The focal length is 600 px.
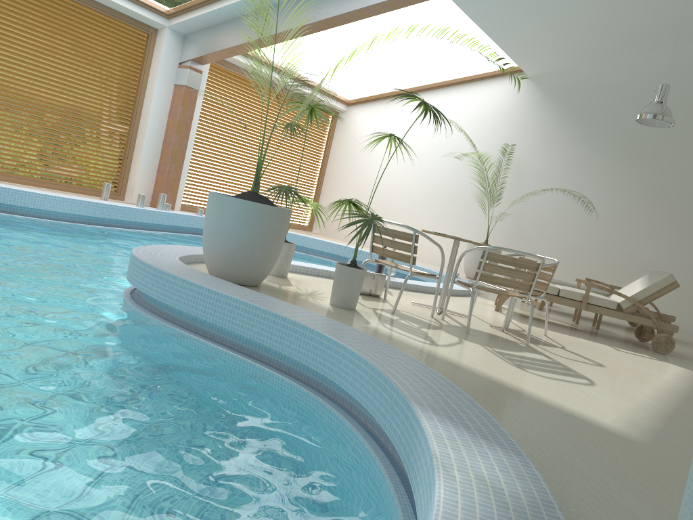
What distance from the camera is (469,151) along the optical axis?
12.6m

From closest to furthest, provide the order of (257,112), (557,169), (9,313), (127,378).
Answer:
(127,378) < (9,313) < (557,169) < (257,112)

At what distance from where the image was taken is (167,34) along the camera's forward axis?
10160 millimetres

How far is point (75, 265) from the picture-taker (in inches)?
205

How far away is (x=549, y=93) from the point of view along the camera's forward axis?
11.8 metres

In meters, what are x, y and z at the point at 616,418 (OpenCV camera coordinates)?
(1.41, 0.83, 3.14)

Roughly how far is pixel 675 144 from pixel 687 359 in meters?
5.44

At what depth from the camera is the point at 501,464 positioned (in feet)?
6.16

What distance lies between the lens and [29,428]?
212cm

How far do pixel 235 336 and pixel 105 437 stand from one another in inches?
62.4

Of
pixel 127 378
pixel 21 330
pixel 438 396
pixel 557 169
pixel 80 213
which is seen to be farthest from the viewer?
pixel 557 169

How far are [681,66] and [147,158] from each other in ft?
30.9

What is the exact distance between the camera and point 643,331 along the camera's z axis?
23.5ft

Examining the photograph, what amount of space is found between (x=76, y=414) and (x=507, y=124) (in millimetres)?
11289

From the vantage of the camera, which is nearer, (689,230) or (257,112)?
(689,230)

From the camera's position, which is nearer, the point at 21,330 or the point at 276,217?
the point at 21,330

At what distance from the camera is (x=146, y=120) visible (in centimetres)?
1028

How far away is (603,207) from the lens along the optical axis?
11054 millimetres

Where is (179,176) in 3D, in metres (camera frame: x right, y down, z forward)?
(-2.97, -1.49, 10.68)

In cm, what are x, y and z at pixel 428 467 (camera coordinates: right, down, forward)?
(25, 64, 186)

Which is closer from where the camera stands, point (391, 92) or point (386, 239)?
point (386, 239)

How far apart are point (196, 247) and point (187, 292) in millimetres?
1881

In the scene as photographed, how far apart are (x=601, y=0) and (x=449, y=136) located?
177 inches
